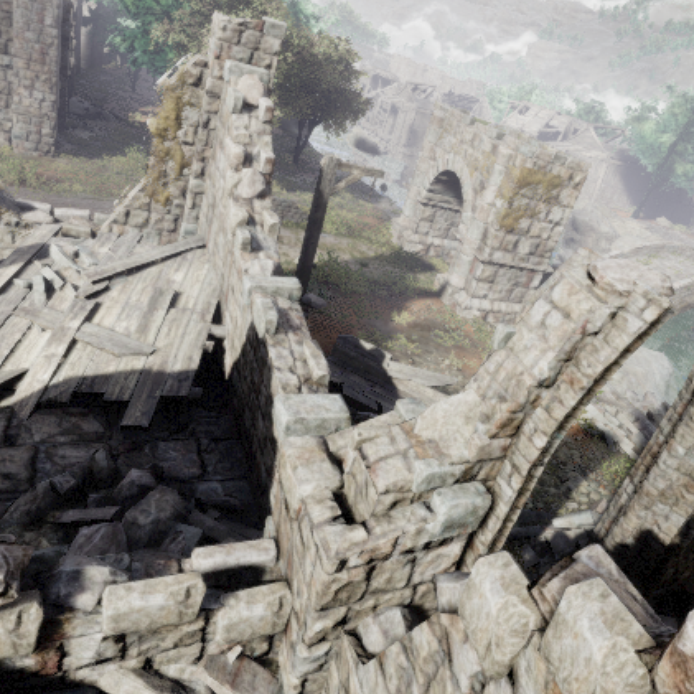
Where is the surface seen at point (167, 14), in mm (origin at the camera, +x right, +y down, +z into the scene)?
(-9683, -18116, 27824)

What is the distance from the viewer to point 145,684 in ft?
15.3

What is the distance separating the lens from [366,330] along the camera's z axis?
596 inches

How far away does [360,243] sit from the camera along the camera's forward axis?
2147cm

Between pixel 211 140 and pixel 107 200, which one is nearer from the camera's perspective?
pixel 211 140

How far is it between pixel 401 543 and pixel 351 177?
9421mm

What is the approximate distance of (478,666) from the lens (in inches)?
118

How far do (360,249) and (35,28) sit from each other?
45.7 feet

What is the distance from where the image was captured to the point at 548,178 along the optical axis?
15.7 meters

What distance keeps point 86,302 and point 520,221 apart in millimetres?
12586

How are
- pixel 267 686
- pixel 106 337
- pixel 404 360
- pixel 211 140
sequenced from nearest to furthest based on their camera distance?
pixel 267 686, pixel 106 337, pixel 211 140, pixel 404 360

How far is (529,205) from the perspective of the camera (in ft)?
52.7

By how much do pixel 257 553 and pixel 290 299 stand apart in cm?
397

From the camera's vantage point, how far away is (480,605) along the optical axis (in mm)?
2827

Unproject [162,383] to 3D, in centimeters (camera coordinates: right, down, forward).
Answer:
(-278, 50, 856)

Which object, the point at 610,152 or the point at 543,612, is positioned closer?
the point at 543,612

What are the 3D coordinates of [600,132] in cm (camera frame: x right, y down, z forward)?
(3502, -2955, 6665)

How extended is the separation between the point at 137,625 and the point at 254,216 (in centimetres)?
670

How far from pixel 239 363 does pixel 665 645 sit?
7176 millimetres

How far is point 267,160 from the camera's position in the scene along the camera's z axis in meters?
9.70

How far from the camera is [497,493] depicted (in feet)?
15.5

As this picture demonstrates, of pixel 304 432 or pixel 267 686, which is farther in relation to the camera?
pixel 304 432

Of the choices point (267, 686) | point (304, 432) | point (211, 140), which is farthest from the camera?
point (211, 140)
